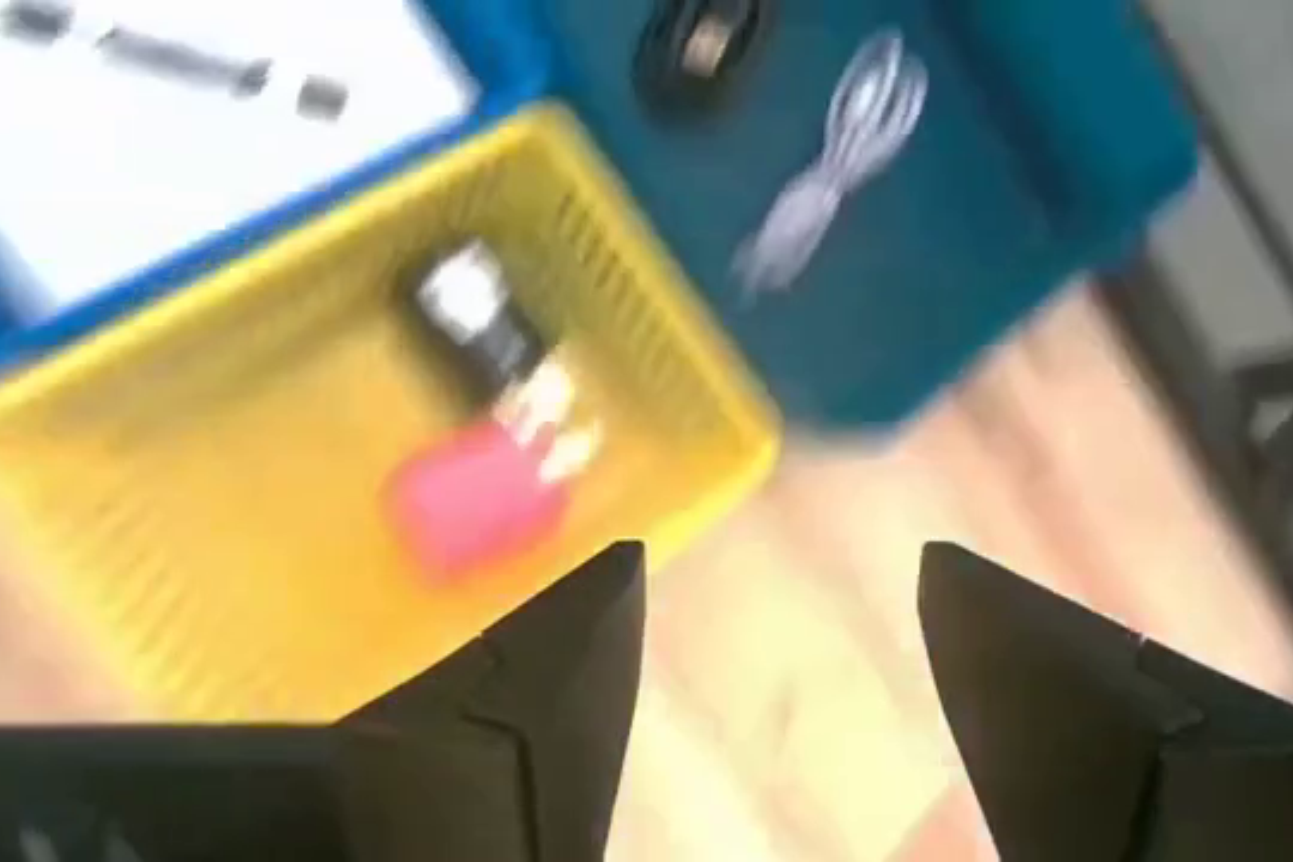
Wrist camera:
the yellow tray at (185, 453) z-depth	9 in
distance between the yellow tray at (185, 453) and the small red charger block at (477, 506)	3 in
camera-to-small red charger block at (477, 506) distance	8 in
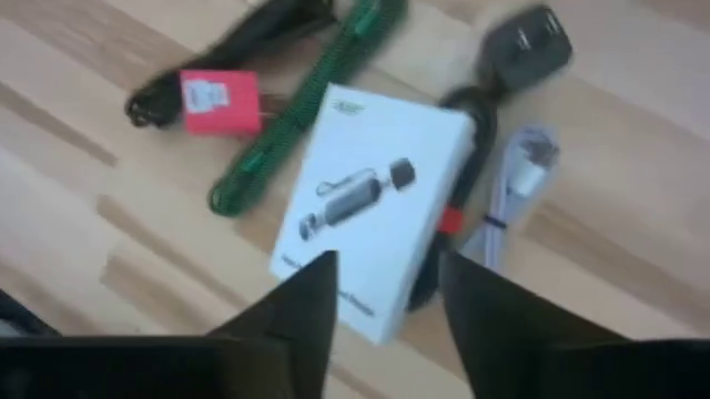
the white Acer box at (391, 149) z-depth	7 in
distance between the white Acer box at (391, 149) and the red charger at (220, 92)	4 in
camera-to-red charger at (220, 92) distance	8 in
